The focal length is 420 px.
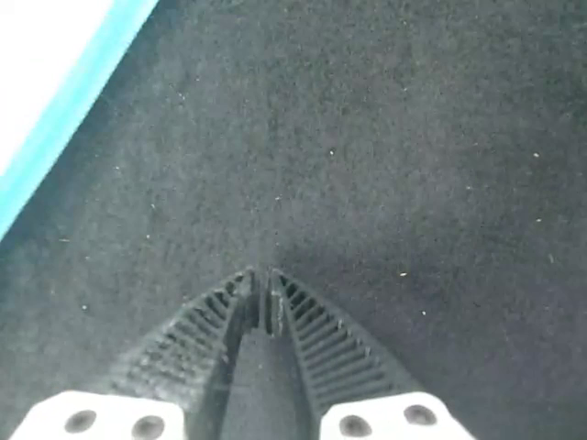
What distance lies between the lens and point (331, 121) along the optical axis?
13.7 centimetres

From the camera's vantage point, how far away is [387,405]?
0.080m

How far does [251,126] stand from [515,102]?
85 millimetres

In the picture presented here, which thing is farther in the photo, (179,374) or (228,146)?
(228,146)

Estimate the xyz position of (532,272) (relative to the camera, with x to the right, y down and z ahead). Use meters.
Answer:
(0.077, 0.018, 0.131)

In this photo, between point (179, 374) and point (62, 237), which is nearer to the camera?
point (179, 374)

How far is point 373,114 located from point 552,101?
0.057 m

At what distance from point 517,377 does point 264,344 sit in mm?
80

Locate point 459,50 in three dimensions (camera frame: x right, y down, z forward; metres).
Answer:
(0.056, -0.054, 0.135)

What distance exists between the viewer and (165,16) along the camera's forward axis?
0.141 m

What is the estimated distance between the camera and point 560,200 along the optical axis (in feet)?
0.432

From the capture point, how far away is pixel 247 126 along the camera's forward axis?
138 mm

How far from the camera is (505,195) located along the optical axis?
13.3 centimetres

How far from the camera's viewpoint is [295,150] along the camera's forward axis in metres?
0.137

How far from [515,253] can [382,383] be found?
2.82 inches

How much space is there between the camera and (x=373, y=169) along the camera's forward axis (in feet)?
0.443

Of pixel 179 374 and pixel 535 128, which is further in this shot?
pixel 535 128

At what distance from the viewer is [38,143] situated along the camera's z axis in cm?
14.2

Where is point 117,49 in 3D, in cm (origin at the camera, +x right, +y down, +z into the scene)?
(-5.8, -5.7, 14.2)

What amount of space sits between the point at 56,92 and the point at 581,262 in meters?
0.181

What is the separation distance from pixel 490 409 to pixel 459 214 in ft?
0.202
